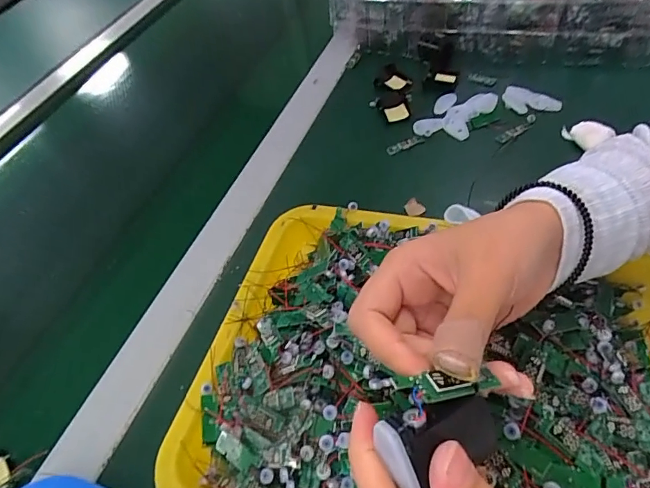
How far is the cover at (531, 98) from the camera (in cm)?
49.5
